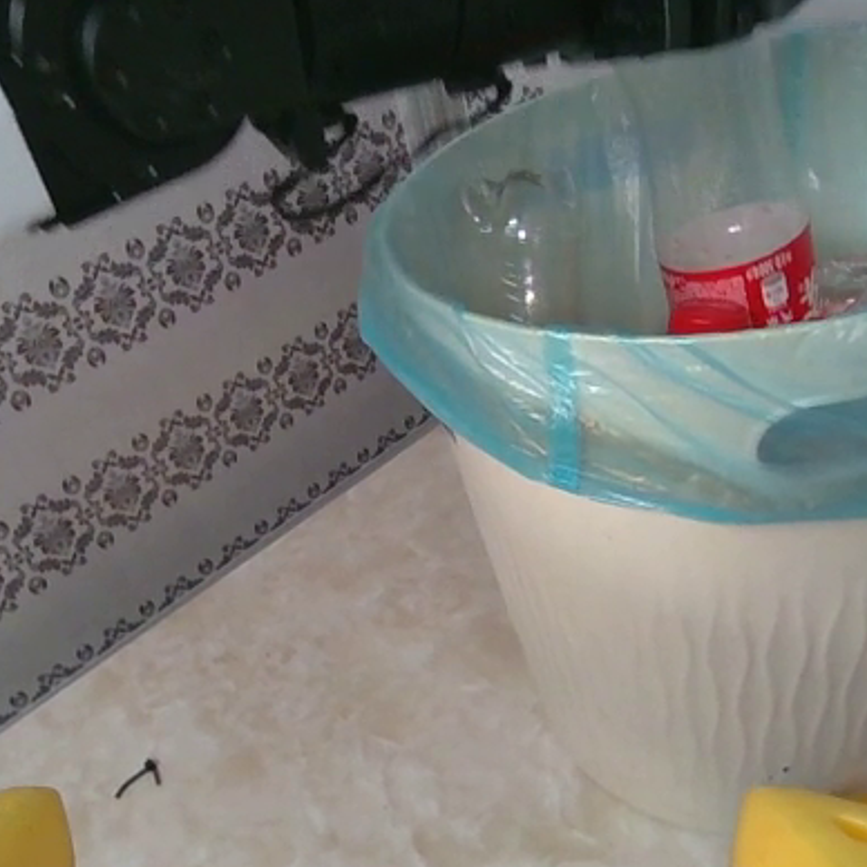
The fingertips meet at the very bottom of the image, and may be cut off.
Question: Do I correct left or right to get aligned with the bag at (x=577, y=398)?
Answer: Confirmed: right.

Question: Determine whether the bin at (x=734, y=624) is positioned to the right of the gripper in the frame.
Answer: Yes

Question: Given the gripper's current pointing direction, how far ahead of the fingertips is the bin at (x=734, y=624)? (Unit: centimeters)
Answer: 19.4 centimeters or so.

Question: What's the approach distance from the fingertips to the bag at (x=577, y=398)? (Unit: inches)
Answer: It's 7.2 inches.

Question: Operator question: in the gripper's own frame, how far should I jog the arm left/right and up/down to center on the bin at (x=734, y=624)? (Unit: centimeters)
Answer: It's 12.0 centimeters to the right and 10.5 centimeters down.

